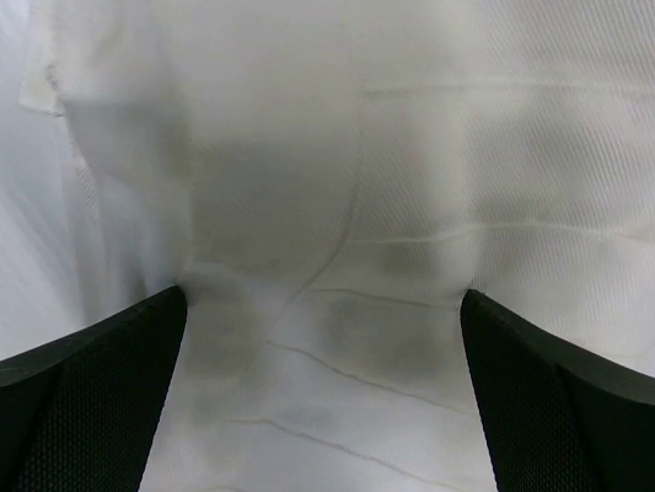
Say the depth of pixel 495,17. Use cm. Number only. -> 10.8
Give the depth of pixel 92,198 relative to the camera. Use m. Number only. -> 0.131
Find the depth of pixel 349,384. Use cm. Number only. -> 17.1
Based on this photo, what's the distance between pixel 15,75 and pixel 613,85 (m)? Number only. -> 0.142
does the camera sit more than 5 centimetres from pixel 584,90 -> Yes.
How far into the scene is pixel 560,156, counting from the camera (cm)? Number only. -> 12.1
